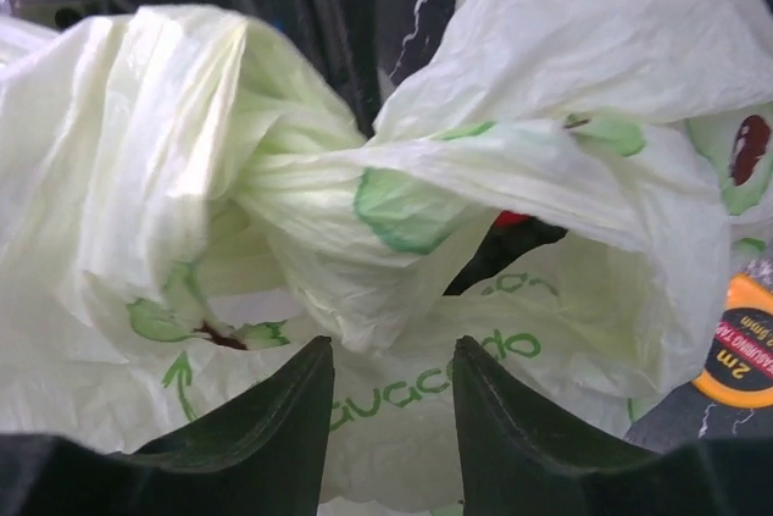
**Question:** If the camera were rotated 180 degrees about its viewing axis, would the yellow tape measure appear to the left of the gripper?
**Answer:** yes

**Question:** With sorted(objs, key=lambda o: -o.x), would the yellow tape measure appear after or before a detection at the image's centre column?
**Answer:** before

